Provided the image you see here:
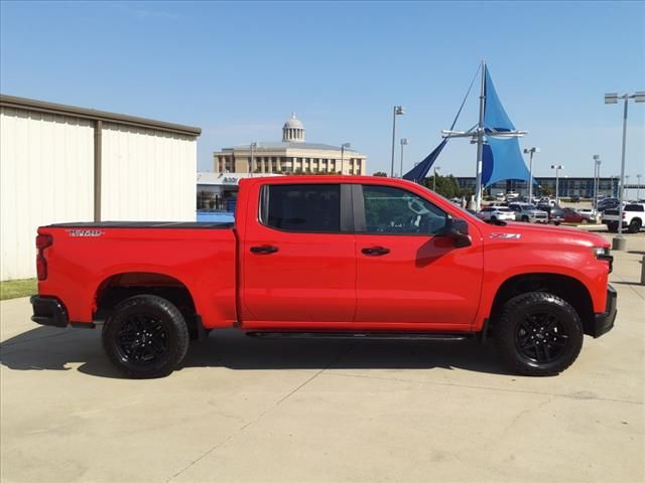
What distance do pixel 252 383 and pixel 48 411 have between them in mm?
1641

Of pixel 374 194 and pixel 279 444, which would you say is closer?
pixel 279 444

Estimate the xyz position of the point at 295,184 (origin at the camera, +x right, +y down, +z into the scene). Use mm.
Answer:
(-250, -533, 5406)

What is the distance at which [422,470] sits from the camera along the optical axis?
3518 mm

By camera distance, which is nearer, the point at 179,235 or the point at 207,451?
the point at 207,451

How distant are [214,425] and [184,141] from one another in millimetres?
10870

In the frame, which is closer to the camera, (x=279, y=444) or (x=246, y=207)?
(x=279, y=444)

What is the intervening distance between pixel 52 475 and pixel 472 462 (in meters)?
2.60

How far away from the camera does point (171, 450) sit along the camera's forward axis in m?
3.85

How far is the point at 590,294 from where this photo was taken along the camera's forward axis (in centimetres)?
516

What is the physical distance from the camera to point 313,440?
3943 millimetres

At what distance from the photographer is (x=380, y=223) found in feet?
17.1

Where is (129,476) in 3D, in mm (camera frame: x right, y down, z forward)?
(-1177, 1435, 3523)

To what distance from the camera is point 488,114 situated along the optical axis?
3609 centimetres

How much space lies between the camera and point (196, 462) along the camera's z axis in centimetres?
367

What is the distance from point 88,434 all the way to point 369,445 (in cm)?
201

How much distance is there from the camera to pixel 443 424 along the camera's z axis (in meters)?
4.19

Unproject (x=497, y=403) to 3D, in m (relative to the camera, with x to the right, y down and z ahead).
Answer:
(1.39, 1.28, 4.59)

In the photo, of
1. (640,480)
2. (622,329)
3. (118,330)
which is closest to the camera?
(640,480)

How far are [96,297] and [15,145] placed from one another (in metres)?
6.46

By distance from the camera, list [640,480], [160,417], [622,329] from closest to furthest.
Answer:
[640,480] → [160,417] → [622,329]

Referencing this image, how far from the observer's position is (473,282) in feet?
16.7

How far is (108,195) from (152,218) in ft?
4.57
